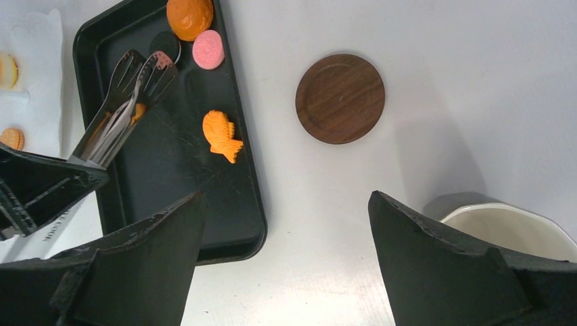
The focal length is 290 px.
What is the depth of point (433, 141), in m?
0.27
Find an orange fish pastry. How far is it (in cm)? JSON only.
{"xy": [222, 134], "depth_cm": 32.8}
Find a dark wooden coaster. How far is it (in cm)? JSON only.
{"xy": [339, 98], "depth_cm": 29.0}
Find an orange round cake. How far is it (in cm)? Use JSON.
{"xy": [190, 16], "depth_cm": 33.2}
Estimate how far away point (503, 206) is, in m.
0.17
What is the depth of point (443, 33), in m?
0.26
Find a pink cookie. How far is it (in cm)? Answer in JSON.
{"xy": [208, 49], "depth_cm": 34.0}
